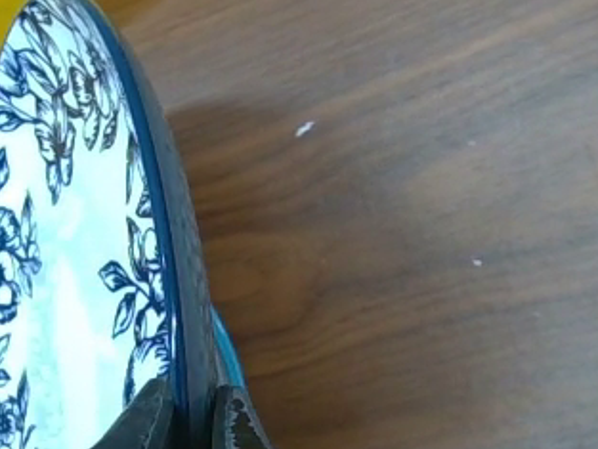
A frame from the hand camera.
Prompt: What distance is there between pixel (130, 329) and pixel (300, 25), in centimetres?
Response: 18 centimetres

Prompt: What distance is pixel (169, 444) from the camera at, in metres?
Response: 0.11 metres

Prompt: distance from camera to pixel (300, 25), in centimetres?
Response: 32 centimetres

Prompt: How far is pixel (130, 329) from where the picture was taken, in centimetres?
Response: 18 centimetres

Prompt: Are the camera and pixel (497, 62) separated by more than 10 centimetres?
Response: yes

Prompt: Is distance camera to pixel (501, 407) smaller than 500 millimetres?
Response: yes

